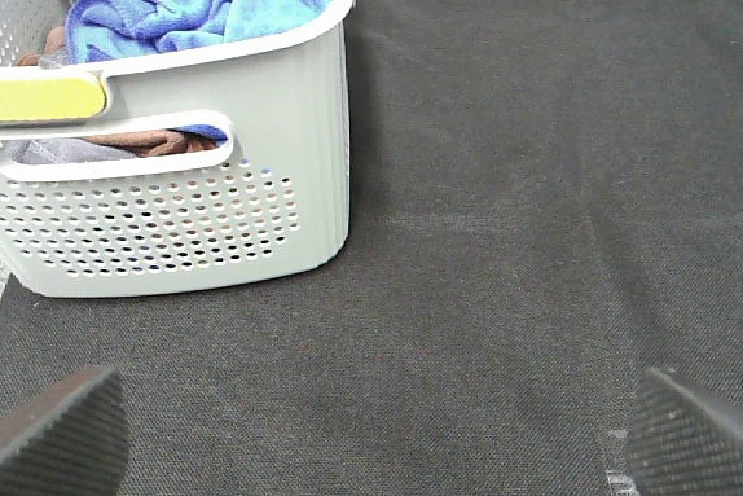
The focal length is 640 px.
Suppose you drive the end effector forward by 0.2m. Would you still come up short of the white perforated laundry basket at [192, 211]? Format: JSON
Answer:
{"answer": true}
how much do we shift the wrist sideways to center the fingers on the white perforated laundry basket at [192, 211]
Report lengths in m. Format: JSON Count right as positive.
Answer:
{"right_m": -0.107}
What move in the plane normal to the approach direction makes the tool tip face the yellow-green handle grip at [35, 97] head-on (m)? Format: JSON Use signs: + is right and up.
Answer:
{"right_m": -0.152, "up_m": 0.032}
